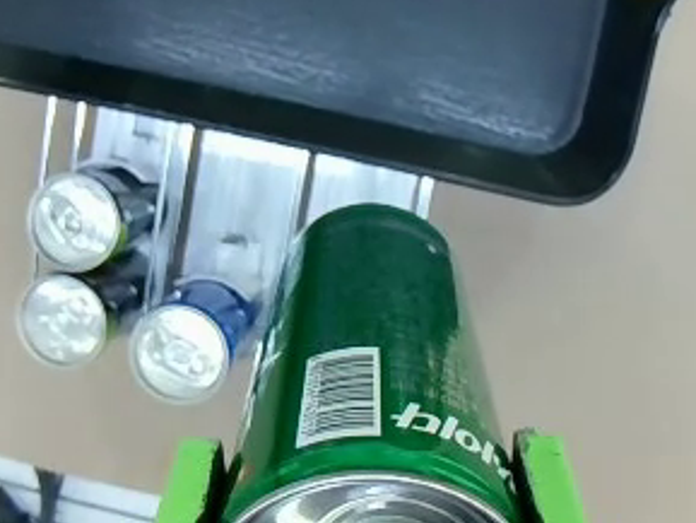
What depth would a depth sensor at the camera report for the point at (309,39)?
approx. 38.0 cm
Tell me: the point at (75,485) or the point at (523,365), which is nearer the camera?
the point at (523,365)
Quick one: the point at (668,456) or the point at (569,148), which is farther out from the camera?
the point at (668,456)
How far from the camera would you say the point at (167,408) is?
approx. 59.5 cm
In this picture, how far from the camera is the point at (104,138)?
approx. 56.0 cm
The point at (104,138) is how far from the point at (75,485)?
approx. 35.9 cm
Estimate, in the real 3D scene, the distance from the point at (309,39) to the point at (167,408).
approx. 31.3 cm
